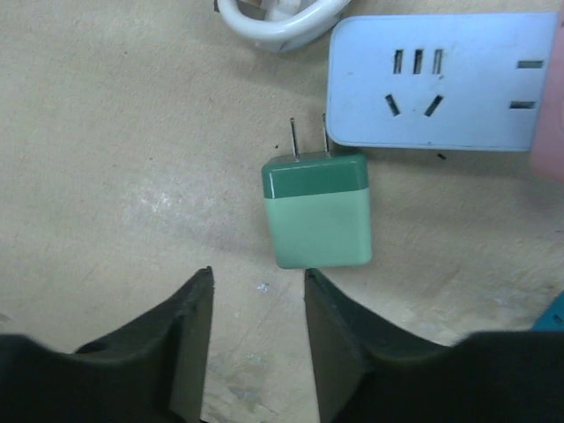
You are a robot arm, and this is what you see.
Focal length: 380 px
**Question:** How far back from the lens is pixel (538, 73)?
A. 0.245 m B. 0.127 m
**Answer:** B

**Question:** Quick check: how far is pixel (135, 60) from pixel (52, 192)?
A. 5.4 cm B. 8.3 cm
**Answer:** B

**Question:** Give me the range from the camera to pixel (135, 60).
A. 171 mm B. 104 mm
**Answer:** A

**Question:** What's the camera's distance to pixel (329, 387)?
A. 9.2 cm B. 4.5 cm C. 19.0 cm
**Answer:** A

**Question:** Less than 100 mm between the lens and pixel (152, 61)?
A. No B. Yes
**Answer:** A

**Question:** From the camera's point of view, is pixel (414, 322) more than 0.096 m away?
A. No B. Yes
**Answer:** B

